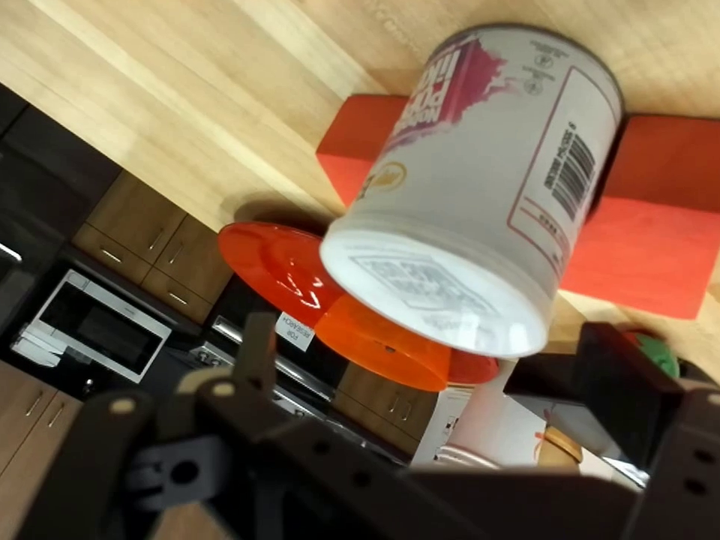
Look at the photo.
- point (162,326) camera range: 3.03 meters
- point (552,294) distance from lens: 0.17 meters
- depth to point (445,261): 0.16 meters
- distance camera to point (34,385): 2.62 meters
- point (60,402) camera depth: 2.69 meters
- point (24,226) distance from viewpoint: 2.49 meters
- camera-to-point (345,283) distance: 0.21 meters
